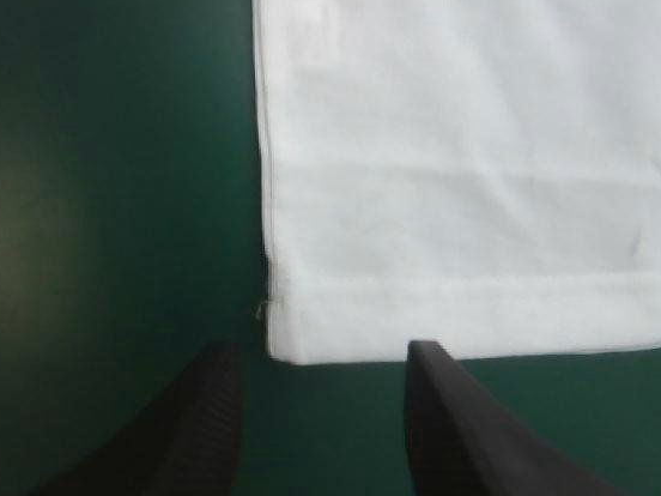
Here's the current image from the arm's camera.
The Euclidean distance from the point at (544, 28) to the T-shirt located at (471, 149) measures four centimetres.
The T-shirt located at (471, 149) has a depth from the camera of eighteen centimetres.
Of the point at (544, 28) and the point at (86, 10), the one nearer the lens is the point at (86, 10).
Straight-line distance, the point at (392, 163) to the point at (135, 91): eight centimetres.
